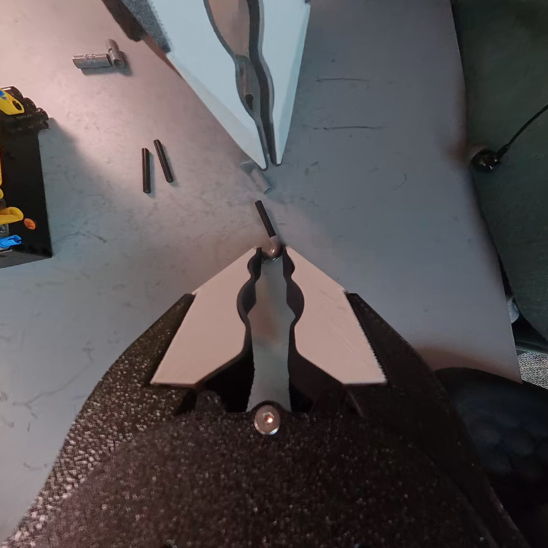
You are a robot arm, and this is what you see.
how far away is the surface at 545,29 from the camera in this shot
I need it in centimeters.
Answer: approximately 12.1 cm
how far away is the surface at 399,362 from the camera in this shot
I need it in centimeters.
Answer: approximately 6.9 cm
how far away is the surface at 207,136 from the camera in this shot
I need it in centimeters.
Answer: approximately 16.3 cm
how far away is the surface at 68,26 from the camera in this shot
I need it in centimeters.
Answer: approximately 17.0 cm
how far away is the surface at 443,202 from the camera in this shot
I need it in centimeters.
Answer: approximately 15.8 cm
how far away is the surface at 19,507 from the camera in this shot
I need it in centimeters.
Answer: approximately 14.0 cm
